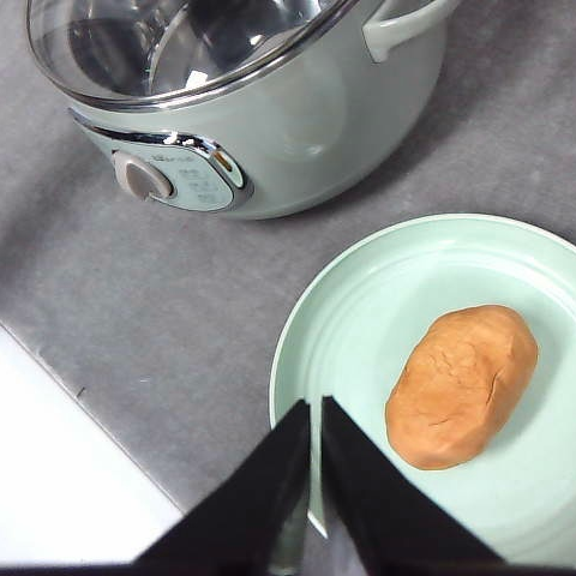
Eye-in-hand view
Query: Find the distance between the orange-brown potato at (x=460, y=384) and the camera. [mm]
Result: Estimated at 248mm.
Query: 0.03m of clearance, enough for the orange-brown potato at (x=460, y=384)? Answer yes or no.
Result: No.
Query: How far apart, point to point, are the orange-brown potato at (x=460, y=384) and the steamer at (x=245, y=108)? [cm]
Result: ~17.1cm
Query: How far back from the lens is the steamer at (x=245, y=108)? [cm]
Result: Roughly 27.5cm from the viewpoint.
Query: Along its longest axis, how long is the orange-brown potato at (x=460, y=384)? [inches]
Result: Approximately 3.5in.
